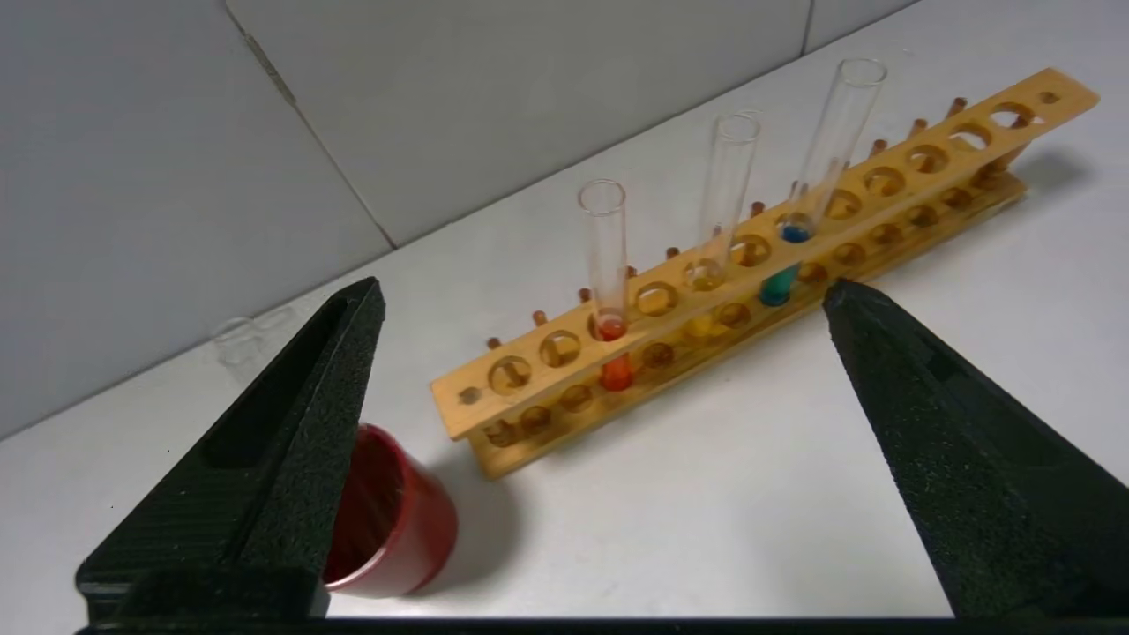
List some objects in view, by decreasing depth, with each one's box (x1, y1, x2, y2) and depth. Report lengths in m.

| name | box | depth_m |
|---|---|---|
| wooden test tube rack | [431, 69, 1099, 479] | 0.292 |
| red cup | [322, 424, 458, 597] | 0.272 |
| glass test tube | [689, 110, 760, 290] | 0.225 |
| glass test tube | [759, 58, 886, 306] | 0.225 |
| glass test tube | [578, 179, 632, 392] | 0.216 |

